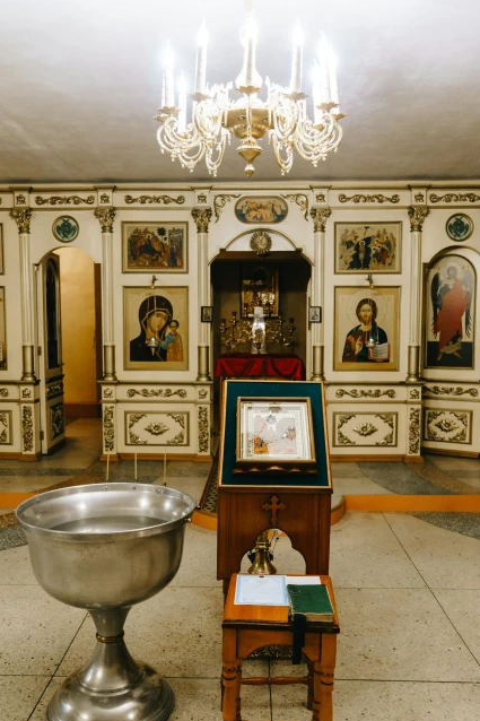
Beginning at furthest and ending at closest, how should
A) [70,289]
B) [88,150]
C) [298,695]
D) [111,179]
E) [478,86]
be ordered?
[70,289] > [111,179] > [88,150] > [478,86] > [298,695]

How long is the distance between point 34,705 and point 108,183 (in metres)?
6.19

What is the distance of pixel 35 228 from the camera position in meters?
7.82

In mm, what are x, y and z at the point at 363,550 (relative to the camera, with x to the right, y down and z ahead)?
(1012, 1566, 4905)

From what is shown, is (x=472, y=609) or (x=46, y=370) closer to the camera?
(x=472, y=609)

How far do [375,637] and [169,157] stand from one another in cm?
515

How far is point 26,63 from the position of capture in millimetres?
4253

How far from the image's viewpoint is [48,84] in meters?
4.61

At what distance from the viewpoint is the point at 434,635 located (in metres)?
3.53

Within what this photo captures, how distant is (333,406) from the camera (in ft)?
25.8

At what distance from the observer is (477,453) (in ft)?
26.0

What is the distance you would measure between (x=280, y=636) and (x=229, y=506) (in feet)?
2.88

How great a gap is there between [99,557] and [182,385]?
17.9ft

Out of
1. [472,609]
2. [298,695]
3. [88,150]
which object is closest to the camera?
[298,695]

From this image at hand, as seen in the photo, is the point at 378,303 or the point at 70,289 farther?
the point at 70,289

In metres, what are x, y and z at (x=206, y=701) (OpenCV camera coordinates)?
(-0.17, 1.67, 2.90)

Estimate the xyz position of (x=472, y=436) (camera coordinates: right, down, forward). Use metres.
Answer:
(3.08, 1.01, 7.97)

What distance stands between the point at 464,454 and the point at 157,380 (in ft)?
13.8

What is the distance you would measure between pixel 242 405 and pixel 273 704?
4.87 ft

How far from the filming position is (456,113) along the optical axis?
17.2 ft

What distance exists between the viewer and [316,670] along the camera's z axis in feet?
7.13

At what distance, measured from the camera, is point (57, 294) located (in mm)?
8705

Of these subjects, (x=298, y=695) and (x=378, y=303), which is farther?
(x=378, y=303)
